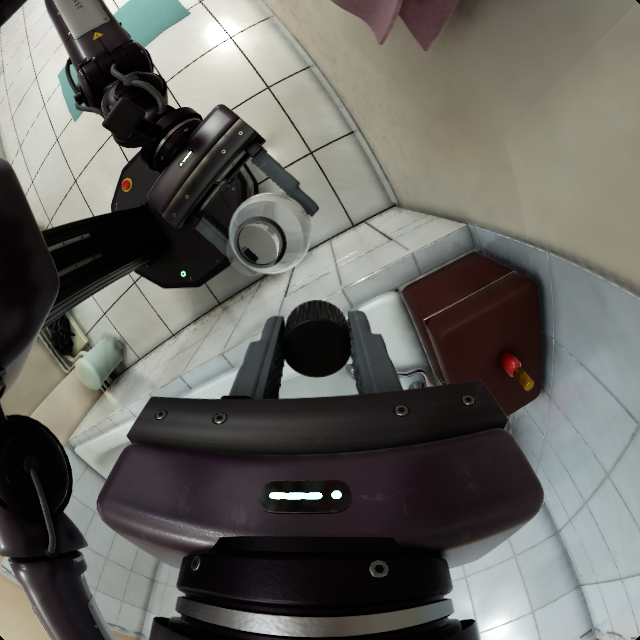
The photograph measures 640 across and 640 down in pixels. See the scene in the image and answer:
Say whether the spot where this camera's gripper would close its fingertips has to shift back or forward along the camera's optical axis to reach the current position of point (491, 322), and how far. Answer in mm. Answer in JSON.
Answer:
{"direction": "forward", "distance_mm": 157}

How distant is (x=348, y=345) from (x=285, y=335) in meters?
0.034

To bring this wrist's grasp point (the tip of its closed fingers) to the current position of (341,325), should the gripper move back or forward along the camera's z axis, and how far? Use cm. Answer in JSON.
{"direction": "back", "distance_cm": 2.2}

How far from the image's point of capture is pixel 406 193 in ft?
2.439

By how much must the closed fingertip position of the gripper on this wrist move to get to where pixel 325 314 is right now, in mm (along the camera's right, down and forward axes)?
(5, -8, -20)

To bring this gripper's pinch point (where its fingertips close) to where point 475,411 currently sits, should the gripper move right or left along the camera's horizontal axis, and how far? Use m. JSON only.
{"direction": "right", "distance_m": 0.045}

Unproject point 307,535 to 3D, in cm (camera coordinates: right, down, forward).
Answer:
(-0.2, 4.0, 3.9)

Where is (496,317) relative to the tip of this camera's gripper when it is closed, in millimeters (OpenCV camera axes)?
(244, -8, 153)

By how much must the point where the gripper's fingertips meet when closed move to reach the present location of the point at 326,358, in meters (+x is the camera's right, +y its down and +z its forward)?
(0.005, 0.016, -0.017)

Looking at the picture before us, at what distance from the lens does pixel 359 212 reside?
96.1 centimetres

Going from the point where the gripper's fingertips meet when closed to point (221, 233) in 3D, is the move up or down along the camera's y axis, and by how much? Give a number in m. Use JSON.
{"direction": "up", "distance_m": 0.084}

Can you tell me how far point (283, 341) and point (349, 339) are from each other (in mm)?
35

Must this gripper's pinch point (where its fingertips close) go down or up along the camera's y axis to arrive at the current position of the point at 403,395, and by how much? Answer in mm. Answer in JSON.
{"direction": "down", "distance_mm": 17}

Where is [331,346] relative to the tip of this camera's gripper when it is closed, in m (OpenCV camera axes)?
(0.008, 0.009, -0.020)

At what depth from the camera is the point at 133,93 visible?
139 mm

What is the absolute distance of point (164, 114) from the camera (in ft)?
0.515

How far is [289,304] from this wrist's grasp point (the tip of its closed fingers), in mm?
447

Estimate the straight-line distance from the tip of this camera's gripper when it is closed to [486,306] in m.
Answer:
0.273

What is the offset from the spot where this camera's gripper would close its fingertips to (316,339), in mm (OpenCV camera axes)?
(0, 5, -22)

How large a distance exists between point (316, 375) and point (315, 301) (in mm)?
43
